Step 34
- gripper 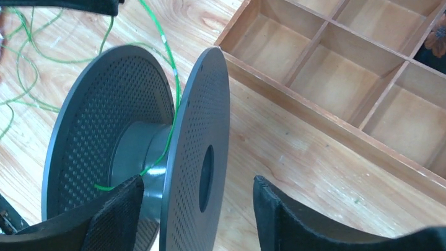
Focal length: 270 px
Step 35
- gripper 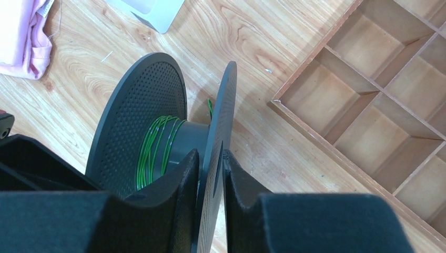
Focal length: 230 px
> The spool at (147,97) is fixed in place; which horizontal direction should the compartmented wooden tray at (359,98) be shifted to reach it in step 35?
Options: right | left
left
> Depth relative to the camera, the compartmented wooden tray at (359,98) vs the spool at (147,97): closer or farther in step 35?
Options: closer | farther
farther
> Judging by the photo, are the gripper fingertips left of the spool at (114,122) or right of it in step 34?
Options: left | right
right
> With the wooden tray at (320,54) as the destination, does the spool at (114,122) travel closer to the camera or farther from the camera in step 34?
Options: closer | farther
farther
